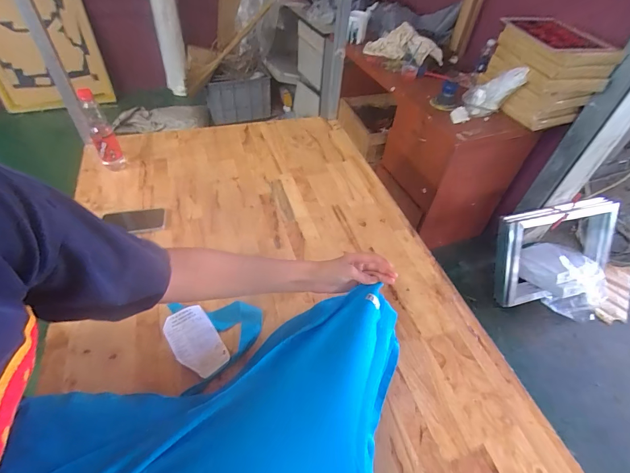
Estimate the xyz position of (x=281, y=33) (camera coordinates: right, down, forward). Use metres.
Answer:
(-0.253, -1.519, 2.550)

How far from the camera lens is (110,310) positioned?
1.290 feet

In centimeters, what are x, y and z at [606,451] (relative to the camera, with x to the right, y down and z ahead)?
(115.0, 84.7, 134.7)

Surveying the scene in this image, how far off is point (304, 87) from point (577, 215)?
195.9 centimetres

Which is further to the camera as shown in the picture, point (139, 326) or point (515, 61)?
point (515, 61)

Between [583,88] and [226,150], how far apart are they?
1.353m

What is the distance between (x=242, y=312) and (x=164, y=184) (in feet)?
1.539

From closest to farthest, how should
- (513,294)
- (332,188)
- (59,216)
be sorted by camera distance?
(59,216) < (332,188) < (513,294)

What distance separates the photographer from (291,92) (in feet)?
8.903

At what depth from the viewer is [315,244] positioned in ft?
2.646

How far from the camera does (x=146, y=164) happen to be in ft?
3.192

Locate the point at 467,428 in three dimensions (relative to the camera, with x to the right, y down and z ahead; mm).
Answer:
(251, 317, 563)

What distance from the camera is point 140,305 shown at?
0.403 meters

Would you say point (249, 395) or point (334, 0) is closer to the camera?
point (249, 395)

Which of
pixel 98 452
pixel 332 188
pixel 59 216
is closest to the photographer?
pixel 59 216

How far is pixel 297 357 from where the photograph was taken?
542mm

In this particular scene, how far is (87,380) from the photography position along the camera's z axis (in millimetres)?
579

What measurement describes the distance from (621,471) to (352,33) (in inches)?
91.25

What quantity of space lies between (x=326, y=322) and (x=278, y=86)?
2.526 m

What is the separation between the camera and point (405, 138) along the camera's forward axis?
1.737 m

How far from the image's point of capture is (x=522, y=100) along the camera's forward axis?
1.405 meters

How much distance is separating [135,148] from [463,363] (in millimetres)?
1058
